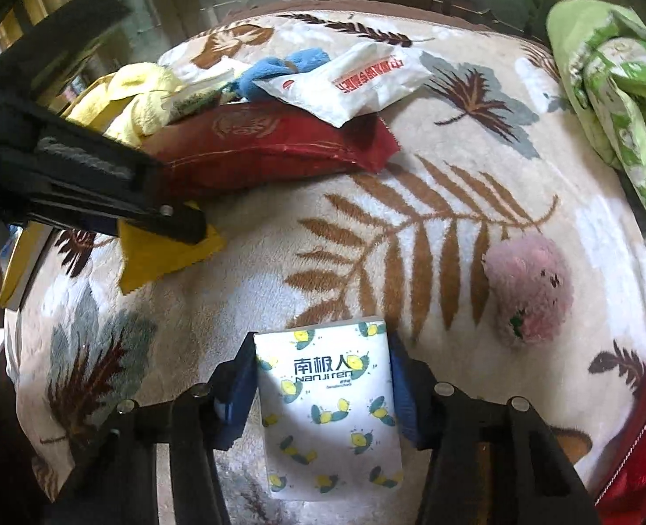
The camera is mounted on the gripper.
Prompt: How far away does pixel (300,317) sit from the point where this was shot (mm)? Answer in JSON.
Response: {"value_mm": 125}

Prompt: I'd like the distance from the camera to the white tissue pack at (347,81). (in mm) Answer in JSON.
Response: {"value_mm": 129}

Prompt: Checking: how far is pixel (173,262) from the white tissue pack at (347,81) (mm)? Answer in JSON.
Response: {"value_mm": 138}

Prompt: What depth would a depth sensor at the camera report for the pink plush ball at (527,291) (mm)? Answer in JSON.
Response: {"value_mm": 95}

Prompt: Can you tell how far the leaf-patterned blanket at (413,243) is from the camera (mm)? Answer in JSON.
Response: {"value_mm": 130}

Prompt: camera to pixel (261,276) distance pls
(in mm) Answer in JSON.
Response: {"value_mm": 134}

Prompt: Find the distance between pixel (173,262) and the camera. (in mm) Answer in JSON.
Response: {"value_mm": 125}

Prompt: the depth at pixel (437,324) (mm)? Answer in JSON.
Response: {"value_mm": 116}

